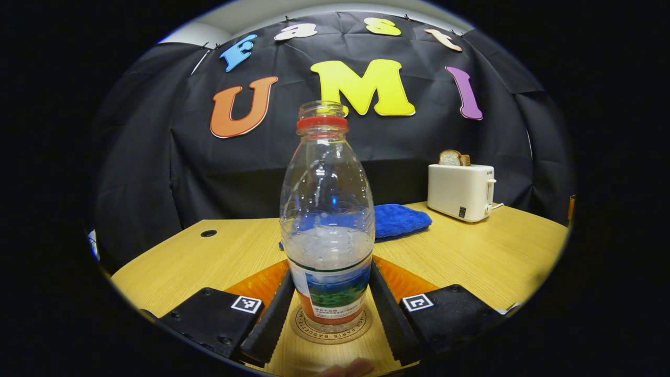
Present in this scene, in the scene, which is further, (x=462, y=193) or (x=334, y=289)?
(x=462, y=193)

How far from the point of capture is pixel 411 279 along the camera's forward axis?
0.090 m

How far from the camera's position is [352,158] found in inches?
3.91

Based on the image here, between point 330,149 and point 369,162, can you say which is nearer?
point 330,149

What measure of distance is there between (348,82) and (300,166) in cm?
56.0

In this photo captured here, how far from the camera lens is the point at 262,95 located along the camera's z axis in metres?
0.490

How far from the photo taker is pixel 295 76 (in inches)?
18.90

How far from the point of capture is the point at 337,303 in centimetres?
9.1

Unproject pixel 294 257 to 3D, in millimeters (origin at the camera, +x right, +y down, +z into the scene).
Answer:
(-25, 48, 95)

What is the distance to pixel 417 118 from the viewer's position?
466mm

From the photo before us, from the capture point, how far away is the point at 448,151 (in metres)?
0.399

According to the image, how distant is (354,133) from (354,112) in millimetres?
87

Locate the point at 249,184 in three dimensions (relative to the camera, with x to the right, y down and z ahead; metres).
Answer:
(-0.288, -0.024, 0.515)

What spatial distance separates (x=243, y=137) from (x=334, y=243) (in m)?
0.574

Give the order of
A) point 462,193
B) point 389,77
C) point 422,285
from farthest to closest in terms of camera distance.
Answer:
point 389,77 → point 462,193 → point 422,285

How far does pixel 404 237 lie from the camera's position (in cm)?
32.5

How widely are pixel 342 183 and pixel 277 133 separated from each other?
495mm

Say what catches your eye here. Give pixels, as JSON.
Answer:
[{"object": "coaster", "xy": [331, 329]}, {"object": "water bottle", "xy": [327, 219]}]
